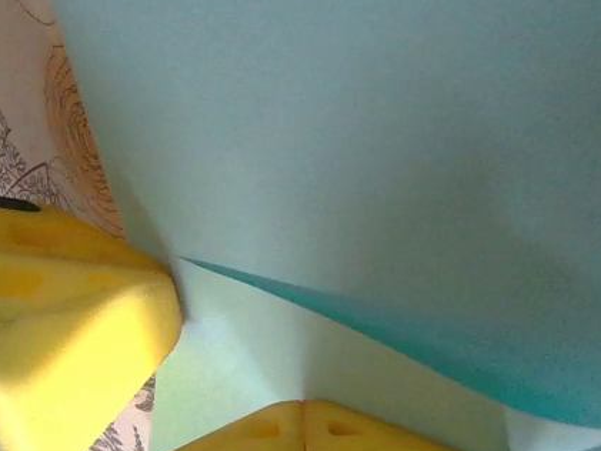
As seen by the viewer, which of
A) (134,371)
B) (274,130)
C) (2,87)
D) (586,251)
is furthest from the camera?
(2,87)

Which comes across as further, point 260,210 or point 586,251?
point 260,210

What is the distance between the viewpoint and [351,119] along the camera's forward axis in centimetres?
6.4

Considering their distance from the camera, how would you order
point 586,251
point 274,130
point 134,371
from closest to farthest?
point 586,251
point 274,130
point 134,371

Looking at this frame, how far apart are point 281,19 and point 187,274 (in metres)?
0.053

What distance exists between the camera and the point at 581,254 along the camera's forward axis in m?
0.052

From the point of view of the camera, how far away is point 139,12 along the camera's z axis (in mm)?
84

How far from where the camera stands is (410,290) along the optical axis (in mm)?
68

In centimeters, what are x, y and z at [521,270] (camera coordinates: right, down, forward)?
(2.3, 0.5, 5.7)

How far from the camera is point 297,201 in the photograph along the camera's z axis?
76 millimetres

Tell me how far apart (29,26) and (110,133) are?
0.032 metres

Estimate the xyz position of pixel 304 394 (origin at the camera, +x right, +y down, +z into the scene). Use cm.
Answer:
(0.1, 2.8, 9.2)

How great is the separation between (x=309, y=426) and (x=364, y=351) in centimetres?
1.4

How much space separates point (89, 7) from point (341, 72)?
0.179ft

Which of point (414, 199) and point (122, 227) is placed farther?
point (122, 227)

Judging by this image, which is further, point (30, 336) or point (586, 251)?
point (30, 336)

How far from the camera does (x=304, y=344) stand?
8.7 cm

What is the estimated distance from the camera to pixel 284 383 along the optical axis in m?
0.095

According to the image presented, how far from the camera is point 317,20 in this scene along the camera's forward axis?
63mm

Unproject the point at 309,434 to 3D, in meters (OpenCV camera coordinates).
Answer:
(0.001, 0.029, 0.078)

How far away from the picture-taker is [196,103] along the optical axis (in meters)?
0.083
